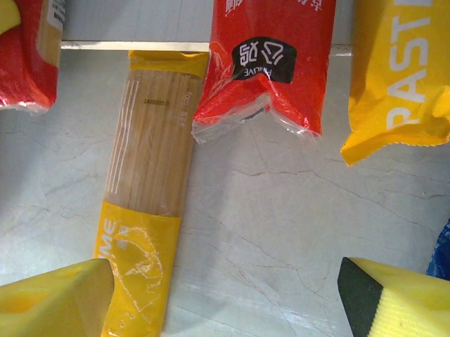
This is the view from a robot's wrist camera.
[request] Where does the red spaghetti pack at 269,47 lie vertically with respect to the gripper's line of approach, according to the wrist camera? I need it in cm. Round it. Format: JSON Positive means down.
[reply] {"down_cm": -7}
[request] Where does the yellow spaghetti pack at 399,104 lie vertically with respect to the gripper's line of approach, according to the wrist camera? I need it in cm. Round it. Format: JSON Use signs: + is down.
[reply] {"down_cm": -4}
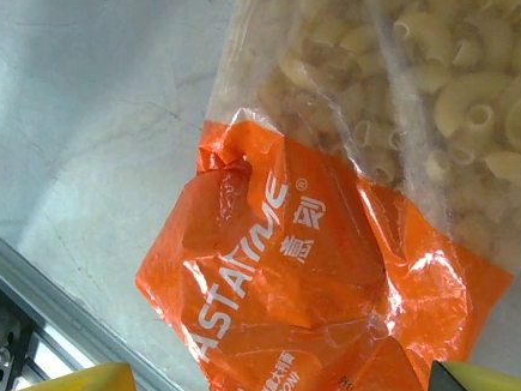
[request] Where does the crinkly orange bag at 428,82 lie vertically with respect to the gripper's line of approach, according to the wrist camera? I need it in cm. Round it. Format: JSON Positive means down.
[reply] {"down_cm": -4}
